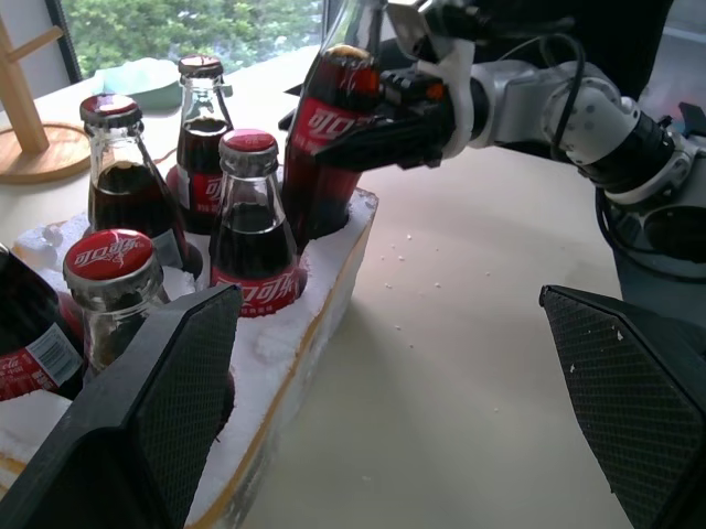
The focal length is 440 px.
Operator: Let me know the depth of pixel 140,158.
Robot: ~22.8cm
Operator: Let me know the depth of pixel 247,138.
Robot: ~20.8cm
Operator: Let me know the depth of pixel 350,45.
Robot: ~26.9cm
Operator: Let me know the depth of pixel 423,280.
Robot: ~40.7cm
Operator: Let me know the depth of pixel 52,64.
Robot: ~73.1cm
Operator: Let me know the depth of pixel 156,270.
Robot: ~15.3cm
